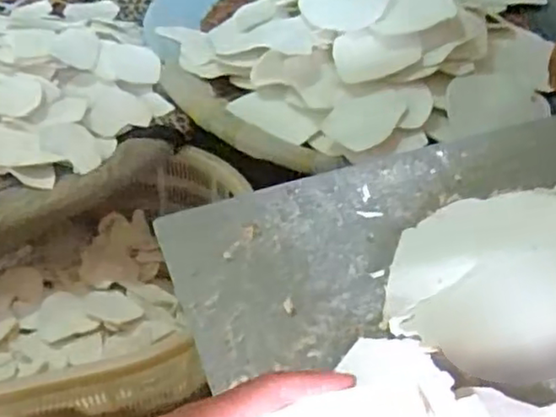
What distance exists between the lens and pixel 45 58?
112.1cm

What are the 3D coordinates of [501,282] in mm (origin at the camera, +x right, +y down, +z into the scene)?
(153, 50, 441)

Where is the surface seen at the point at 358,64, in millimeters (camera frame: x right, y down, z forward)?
(130, -229, 1037)

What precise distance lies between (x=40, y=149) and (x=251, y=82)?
0.359 metres

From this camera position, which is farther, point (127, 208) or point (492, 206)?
point (127, 208)

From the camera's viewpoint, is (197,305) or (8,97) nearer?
(197,305)

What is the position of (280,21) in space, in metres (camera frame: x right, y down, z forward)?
(0.005, -0.328, 1.147)

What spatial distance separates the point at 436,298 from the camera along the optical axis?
0.447m

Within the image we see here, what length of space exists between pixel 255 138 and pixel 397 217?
1.745ft

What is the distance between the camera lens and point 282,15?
1168 millimetres

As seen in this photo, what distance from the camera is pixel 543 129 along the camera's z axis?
0.608 meters

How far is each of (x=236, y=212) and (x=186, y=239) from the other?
47 millimetres

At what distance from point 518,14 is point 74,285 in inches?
40.58

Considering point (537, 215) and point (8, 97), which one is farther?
point (8, 97)

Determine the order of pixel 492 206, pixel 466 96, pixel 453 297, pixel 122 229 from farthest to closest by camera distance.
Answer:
1. pixel 122 229
2. pixel 466 96
3. pixel 492 206
4. pixel 453 297

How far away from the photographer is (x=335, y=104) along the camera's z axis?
1009mm

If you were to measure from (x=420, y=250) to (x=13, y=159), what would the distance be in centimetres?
73.6

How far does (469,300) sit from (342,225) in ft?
0.446

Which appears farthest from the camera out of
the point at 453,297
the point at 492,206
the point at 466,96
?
the point at 466,96

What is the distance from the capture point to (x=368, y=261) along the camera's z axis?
511 millimetres

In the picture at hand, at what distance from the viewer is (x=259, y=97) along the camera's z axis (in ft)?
3.590

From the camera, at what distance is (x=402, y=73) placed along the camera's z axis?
100.1 cm

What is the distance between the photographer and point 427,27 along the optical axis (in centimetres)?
101.5
